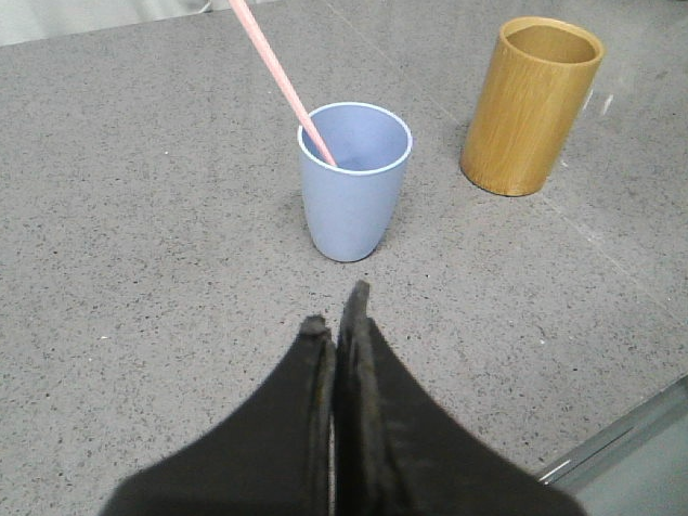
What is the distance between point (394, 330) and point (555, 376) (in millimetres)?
113

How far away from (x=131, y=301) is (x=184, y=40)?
1.262 feet

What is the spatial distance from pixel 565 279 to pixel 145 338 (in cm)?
31.9

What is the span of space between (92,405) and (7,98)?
1.219 feet

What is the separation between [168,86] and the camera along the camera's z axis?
0.568 m

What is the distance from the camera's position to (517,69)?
403 millimetres

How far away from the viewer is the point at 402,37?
26.56 inches

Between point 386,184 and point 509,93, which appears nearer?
point 386,184

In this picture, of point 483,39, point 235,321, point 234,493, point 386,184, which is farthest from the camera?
point 483,39

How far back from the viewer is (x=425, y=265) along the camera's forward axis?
0.426m

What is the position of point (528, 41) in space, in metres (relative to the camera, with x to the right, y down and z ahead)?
(0.156, -0.183, 0.446)

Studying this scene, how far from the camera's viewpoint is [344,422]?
0.099 metres

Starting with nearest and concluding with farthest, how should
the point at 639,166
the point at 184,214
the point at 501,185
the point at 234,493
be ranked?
the point at 234,493 → the point at 184,214 → the point at 501,185 → the point at 639,166

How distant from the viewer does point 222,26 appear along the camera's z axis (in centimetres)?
66.1

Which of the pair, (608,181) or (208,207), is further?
(608,181)

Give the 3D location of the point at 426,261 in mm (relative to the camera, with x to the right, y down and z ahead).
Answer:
(66, 3, 429)

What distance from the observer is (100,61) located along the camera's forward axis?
1.941 feet

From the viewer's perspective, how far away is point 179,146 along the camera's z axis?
0.503 m

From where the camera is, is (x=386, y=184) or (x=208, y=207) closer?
(x=386, y=184)

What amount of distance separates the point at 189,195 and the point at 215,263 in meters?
0.083

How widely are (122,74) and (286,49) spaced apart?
0.189 m

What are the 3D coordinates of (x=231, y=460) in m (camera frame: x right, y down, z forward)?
(-0.014, 0.025, 0.067)

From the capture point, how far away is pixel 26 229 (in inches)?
16.74
